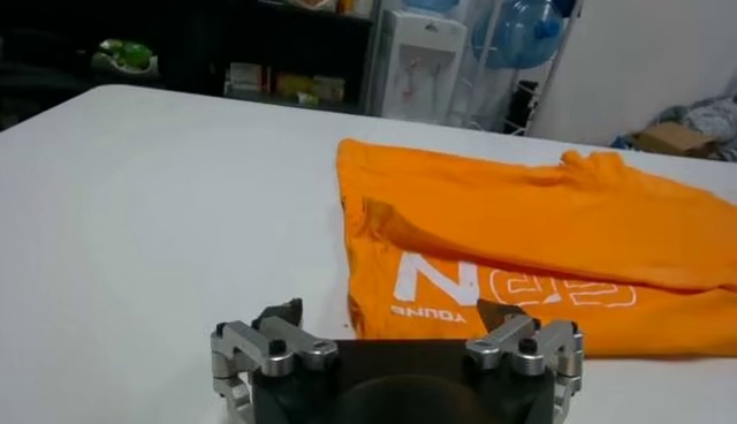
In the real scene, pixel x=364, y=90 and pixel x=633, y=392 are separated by 63.3 in, point to point.
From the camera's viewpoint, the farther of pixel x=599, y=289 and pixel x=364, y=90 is pixel x=364, y=90.
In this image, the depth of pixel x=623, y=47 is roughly 78.0 in.
